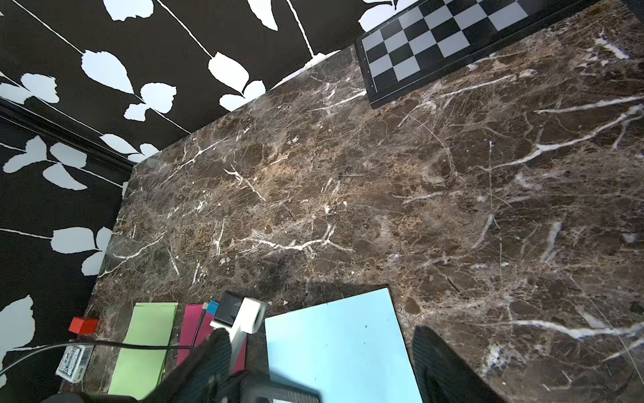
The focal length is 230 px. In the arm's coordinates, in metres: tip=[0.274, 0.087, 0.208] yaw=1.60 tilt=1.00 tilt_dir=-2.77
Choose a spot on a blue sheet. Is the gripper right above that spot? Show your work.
Blue sheet: at (336, 345)
Going straight down, the gripper lands at: (401, 329)
Gap right in the picture ≈ -0.080 m
Gap up in the picture ≈ -0.018 m
Picture right, in the arm's axes = (cos(yaw), sin(yaw)) = (cos(1.60), sin(1.60)) = (-0.029, 1.000)
Picture up, in the arm's axes = (-sin(yaw), cos(yaw)) = (-1.000, -0.029)
Move = gap right × picture right + gap up × picture up = -0.080 × (-0.029, 1.000) + (-0.018) × (-1.000, -0.029) = (0.020, -0.079) m
Target = tip + move = (0.274, 0.087) + (0.020, -0.079) = (0.294, 0.008) m
Length of the move = √(0.020² + (-0.079)²) = 0.081 m
Lined up (within 0.02 m)? 0.081 ≥ 0.02, so no
